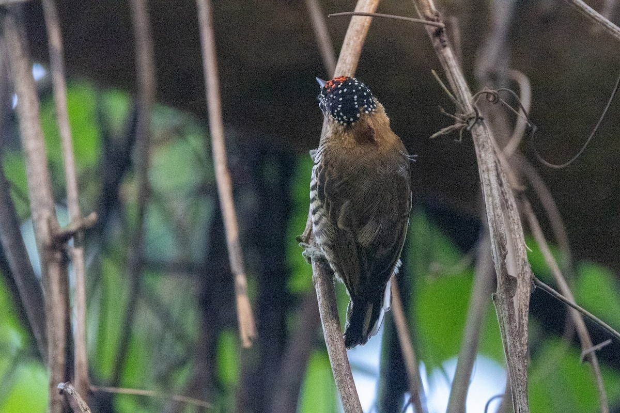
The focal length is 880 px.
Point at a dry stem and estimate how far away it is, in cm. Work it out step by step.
Position in the image: (151, 394)
Opposite edges: (90, 387), (211, 404)
Span in pixels = sqrt((211 - 90)^2 + (404 - 387)^2) = 122 px
Actual span: about 4.5 cm
Distance from the camera = focal length * actual span / span in pixels = 880 * 4.5 / 122 = 32.5 cm
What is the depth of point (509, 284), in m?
0.251
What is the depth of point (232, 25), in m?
0.385
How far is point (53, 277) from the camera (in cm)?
30.9
